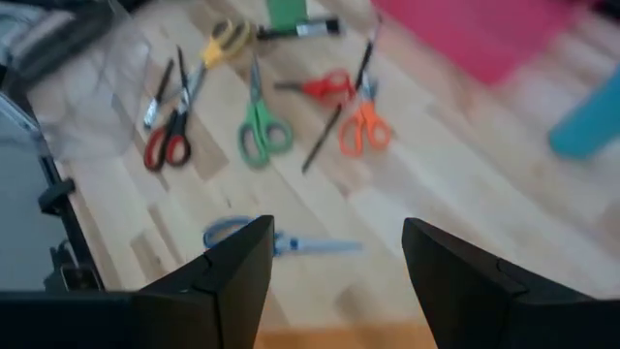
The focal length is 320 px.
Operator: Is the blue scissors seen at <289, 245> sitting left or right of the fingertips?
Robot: Left
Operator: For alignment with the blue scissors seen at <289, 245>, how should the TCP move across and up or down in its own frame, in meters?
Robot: Left 0.038 meters, down 0.154 meters
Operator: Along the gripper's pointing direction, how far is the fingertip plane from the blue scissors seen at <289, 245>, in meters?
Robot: 0.230 meters
